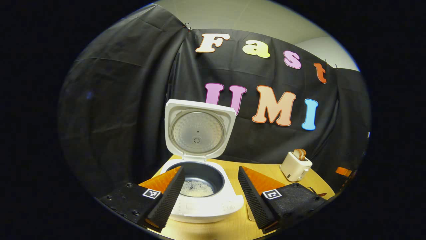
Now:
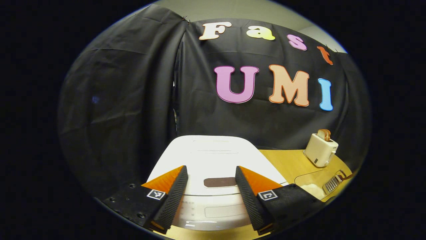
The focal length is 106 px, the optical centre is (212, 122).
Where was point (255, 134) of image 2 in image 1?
[236, 148]
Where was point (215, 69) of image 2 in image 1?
[206, 85]
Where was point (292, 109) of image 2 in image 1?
[274, 128]
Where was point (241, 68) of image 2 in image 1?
[230, 87]
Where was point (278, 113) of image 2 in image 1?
[260, 130]
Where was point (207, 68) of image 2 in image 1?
[199, 83]
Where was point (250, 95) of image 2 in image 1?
[234, 114]
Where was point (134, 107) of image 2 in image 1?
[130, 119]
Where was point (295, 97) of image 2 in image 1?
[277, 117]
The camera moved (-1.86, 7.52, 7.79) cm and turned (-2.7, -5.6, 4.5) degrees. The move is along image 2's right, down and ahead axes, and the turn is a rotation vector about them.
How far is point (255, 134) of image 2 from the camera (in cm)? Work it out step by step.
In image 1: (236, 148)
Lens distortion: too large to triangulate
Depth by eye ~ 66.6 cm
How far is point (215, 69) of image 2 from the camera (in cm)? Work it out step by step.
In image 1: (206, 85)
Lens distortion: too large to triangulate
Depth by eye ~ 63.3 cm
